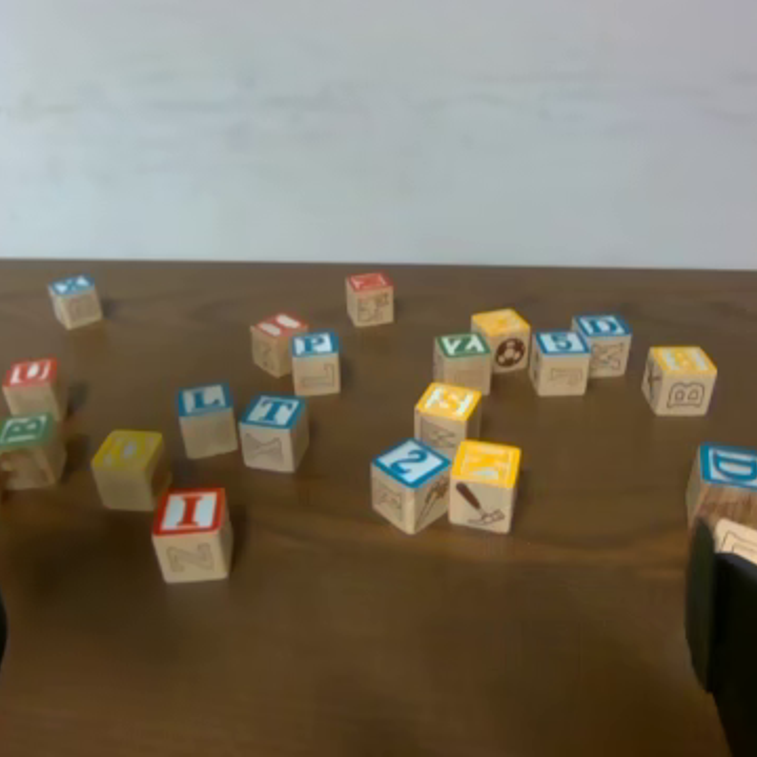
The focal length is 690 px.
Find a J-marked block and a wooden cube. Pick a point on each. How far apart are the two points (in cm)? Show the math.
J-marked block: at (680, 369), depth ≈ 40.1 cm
Wooden cube: at (190, 535), depth ≈ 29.9 cm
Offset across the image ≈ 27.6 cm
Depth offset = 40.1 − 29.9 = 10.2 cm
Distance = √(offset across the image² + depth offset²) = √(27.6² + 10.2²) = 29.4 cm
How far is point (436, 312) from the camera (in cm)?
52.9
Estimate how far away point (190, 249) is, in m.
0.645
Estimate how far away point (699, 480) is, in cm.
32.9
